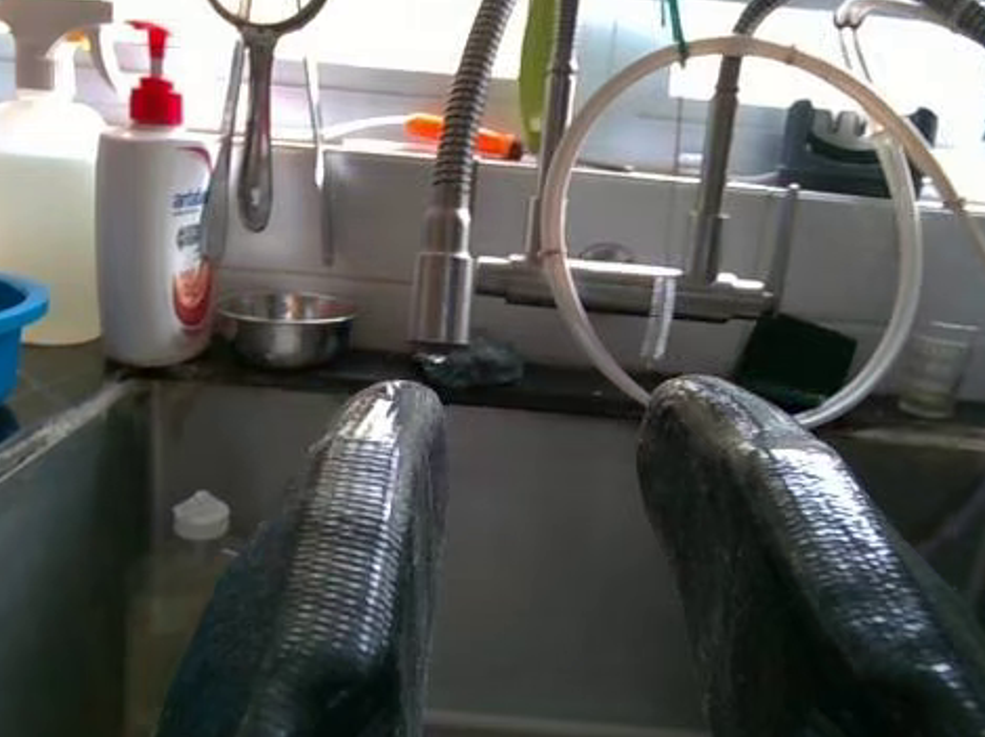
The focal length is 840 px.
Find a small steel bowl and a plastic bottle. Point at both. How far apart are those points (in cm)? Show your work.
Small steel bowl: pixel (276, 328), depth: about 49.3 cm
Plastic bottle: pixel (154, 166), depth: about 45.9 cm
Gap in the image plane: about 10.6 cm
Depth gap = 49.3 - 45.9 = 3.4 cm
Distance = sqrt(gap in the image plane^2 + depth gap^2) = sqrt(10.6^2 + 3.4^2) = 11.1 cm
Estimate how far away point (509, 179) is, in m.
0.52
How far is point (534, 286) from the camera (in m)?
0.49
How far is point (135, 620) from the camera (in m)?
0.46
